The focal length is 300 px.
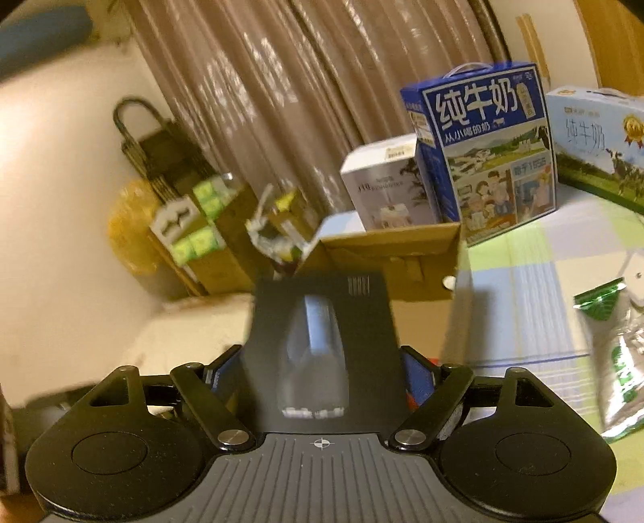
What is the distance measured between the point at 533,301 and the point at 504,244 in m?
0.139

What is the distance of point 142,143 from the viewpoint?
4.738 feet

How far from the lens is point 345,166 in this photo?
1.611 feet

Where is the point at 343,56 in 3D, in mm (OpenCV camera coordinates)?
(96, -1051, 1138)

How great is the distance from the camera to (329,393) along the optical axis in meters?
0.106

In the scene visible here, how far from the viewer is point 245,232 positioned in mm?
1264

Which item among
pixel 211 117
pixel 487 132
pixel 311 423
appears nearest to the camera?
pixel 311 423

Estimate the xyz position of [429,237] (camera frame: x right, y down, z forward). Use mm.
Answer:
(131, -50, 352)

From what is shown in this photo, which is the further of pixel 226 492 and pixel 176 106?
pixel 176 106

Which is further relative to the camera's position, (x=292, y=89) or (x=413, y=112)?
(x=292, y=89)

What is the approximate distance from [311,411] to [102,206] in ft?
5.619

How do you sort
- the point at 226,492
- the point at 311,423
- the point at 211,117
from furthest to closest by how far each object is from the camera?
the point at 211,117 > the point at 311,423 > the point at 226,492

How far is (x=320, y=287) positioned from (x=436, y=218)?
41.0 centimetres

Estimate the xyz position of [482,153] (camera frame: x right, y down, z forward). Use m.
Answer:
(0.241, -0.188, 0.379)

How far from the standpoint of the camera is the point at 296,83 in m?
1.301

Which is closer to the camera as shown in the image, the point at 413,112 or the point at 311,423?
the point at 311,423

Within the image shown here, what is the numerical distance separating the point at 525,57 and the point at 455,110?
848 mm

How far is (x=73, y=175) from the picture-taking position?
109.6 cm

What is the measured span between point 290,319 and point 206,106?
6.180ft

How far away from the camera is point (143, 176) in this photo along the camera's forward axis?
4.733ft

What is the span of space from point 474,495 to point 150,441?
64mm

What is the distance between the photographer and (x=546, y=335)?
0.956 ft

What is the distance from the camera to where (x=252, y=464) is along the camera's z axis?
0.160ft
